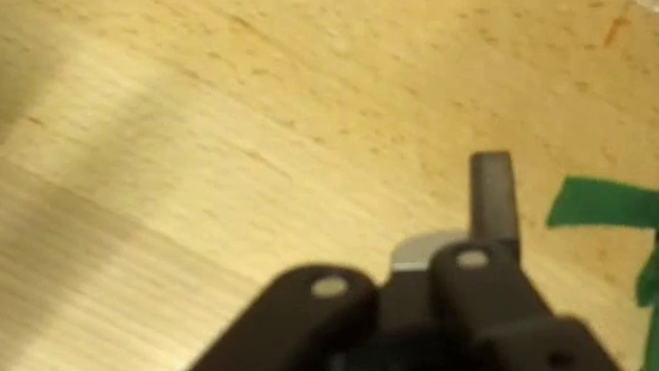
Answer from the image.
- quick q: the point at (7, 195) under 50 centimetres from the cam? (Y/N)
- Y.
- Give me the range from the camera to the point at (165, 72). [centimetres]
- About 24.8 centimetres.
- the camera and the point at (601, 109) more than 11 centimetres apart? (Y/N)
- Y.
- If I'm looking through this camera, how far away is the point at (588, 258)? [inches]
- About 8.5 inches.
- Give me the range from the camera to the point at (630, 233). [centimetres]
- About 21.4 centimetres.
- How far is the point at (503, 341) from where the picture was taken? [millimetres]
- About 94 millimetres.
